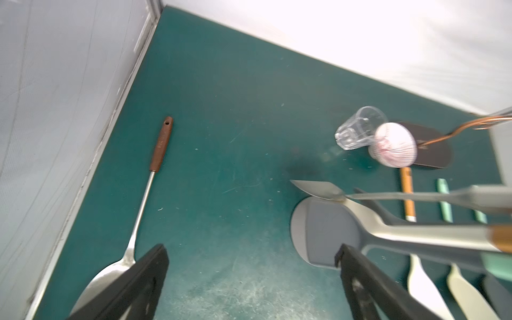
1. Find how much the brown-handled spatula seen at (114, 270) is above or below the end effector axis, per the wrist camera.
Down: 22.0 cm.
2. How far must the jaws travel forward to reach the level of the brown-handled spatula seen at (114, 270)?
About 12.9 cm.
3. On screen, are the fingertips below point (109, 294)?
No.
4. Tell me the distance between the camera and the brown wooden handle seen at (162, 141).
About 37.4 cm.
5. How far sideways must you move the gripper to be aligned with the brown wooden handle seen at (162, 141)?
Left: 18.8 cm.
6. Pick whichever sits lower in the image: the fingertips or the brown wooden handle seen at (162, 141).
The fingertips.
